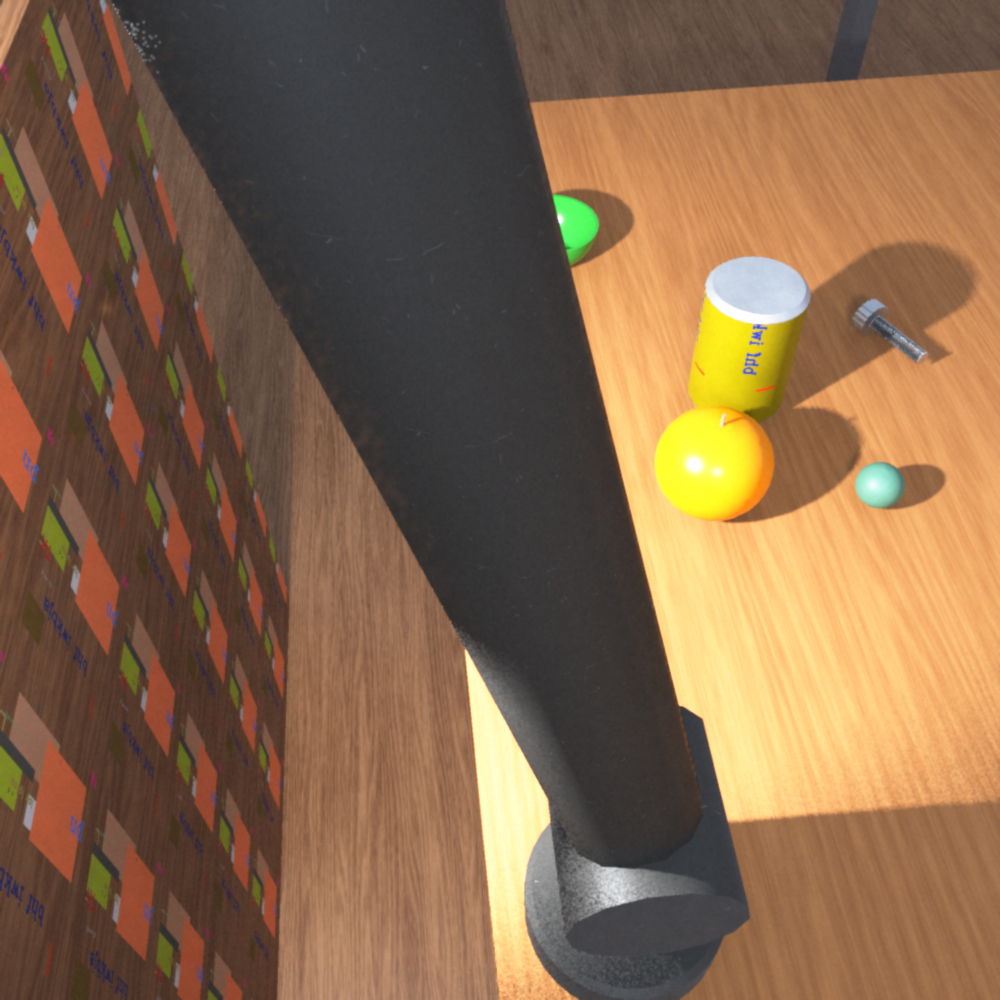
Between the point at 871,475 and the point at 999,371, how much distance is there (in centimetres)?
20.0

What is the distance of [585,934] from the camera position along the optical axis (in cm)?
44.5

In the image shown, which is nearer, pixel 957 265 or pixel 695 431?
pixel 695 431

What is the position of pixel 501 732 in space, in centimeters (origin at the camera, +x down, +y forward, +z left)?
(14.3, 63.0, -0.1)

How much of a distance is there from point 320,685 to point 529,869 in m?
1.174

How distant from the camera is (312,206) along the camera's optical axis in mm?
173

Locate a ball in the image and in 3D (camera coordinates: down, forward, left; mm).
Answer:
(880, 485), at (-10, 715, -266)

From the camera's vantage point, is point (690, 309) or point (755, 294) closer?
point (755, 294)

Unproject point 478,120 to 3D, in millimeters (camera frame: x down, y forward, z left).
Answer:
(-64, 172, 4)

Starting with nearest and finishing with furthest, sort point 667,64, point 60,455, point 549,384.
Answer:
point 549,384 → point 60,455 → point 667,64

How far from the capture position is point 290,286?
0.193 meters

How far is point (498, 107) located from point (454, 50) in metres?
0.016

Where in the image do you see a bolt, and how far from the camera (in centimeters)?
(878, 323), 84.1 centimeters

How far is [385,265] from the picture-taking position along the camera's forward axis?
18.2 cm

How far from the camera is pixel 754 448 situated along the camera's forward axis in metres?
0.685

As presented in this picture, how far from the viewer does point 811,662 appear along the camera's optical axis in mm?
658

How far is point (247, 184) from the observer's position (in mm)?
173

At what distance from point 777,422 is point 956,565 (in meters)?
0.170

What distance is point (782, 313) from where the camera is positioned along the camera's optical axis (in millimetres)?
711
